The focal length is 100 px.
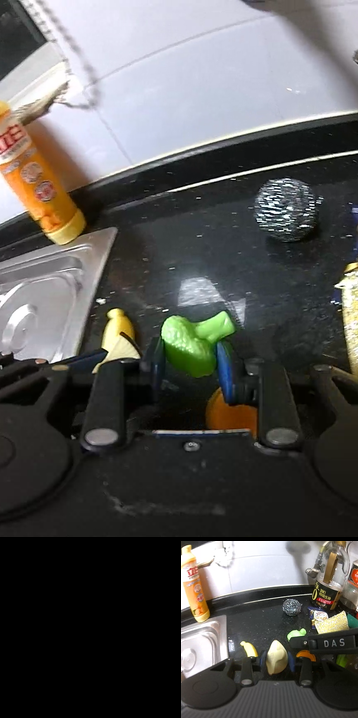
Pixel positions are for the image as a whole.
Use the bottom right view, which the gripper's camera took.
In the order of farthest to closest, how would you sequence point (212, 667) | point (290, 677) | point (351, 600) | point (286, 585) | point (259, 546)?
point (286, 585) > point (351, 600) > point (259, 546) > point (290, 677) > point (212, 667)

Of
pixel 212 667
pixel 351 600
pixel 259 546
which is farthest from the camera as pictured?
pixel 351 600

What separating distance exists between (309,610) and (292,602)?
0.231 ft

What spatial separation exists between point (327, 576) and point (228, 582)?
0.31m

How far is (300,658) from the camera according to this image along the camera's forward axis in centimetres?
9.8

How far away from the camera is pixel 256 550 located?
0.23 m

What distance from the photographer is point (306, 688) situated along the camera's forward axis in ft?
0.18

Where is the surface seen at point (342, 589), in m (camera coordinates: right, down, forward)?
(0.234, -0.132, 0.248)

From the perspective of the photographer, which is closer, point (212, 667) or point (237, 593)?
point (212, 667)

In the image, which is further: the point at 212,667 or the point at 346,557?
the point at 346,557

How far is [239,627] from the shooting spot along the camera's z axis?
27.2cm

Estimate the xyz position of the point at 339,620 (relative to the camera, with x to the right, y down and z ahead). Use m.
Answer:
(0.195, -0.025, 0.236)

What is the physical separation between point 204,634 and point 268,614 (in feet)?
0.69

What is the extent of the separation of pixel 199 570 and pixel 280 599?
0.986 feet

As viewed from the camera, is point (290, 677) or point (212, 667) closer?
point (212, 667)

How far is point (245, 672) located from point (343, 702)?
0.07m

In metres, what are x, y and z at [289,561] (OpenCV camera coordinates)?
(0.063, -0.231, 0.283)

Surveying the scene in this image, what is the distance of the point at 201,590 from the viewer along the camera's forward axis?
0.752 feet

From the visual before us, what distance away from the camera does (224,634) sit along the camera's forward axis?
0.25m

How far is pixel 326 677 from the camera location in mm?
59

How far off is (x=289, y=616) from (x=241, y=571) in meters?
0.21

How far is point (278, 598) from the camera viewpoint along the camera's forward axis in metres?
0.37

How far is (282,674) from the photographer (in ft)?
0.62
